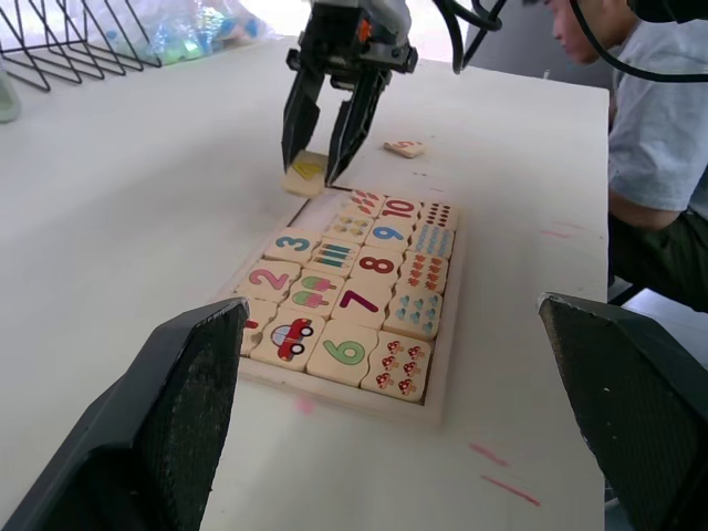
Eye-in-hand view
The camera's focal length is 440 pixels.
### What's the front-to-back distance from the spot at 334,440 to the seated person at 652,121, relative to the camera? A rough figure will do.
about 501 millimeters

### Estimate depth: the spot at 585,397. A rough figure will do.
about 84 millimeters

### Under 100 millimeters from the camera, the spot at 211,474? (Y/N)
Y

